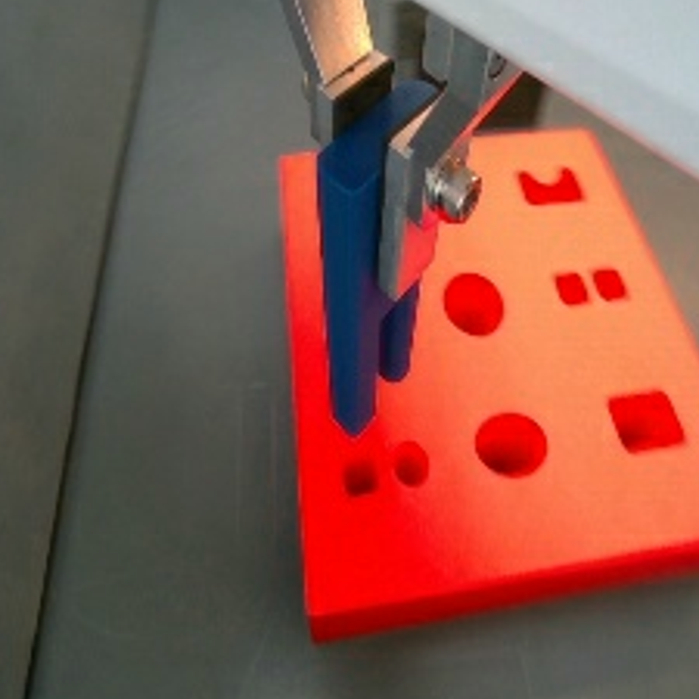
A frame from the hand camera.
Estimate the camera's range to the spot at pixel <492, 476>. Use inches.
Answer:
9.5 in.
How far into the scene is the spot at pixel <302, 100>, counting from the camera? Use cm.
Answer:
Close to 44.5 cm.
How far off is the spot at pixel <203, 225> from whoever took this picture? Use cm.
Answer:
The camera is 37.6 cm from the spot at pixel <203, 225>.
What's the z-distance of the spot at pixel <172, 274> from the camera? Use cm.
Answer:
Roughly 35.3 cm.
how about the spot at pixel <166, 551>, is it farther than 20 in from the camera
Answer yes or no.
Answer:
no
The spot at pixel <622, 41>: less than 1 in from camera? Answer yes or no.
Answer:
no
